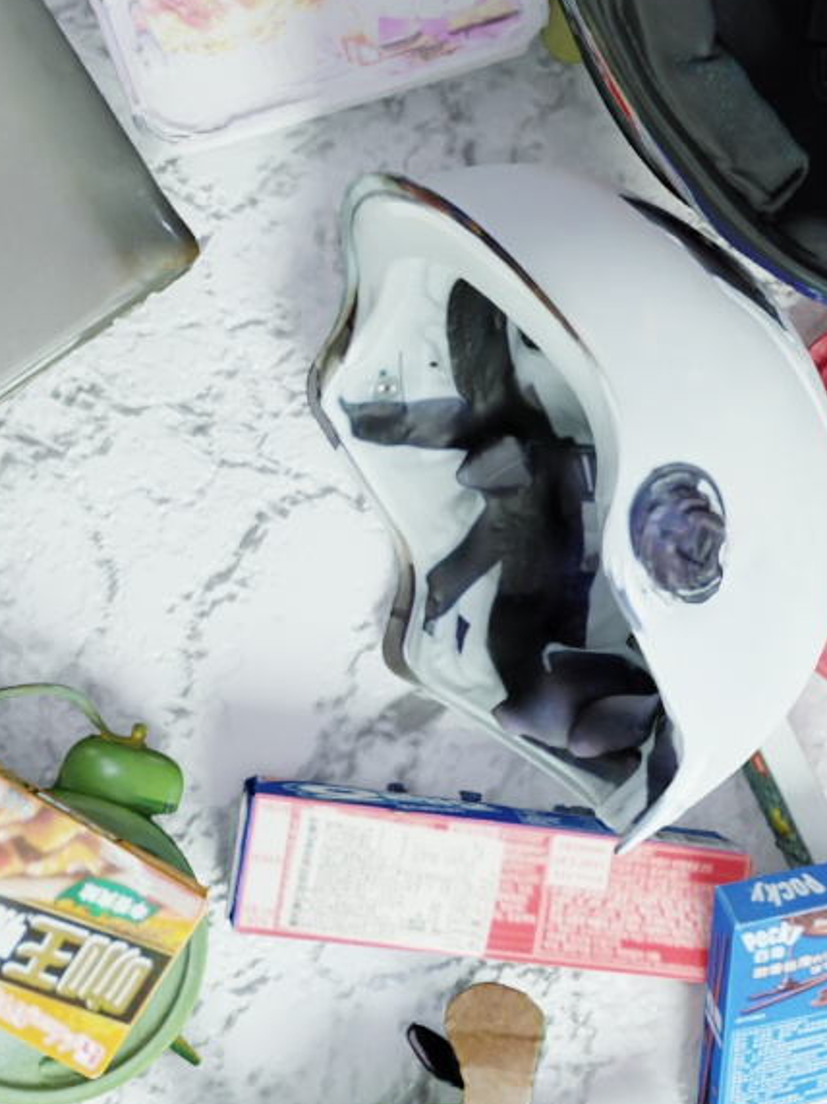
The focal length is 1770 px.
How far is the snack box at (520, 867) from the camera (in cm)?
72.2
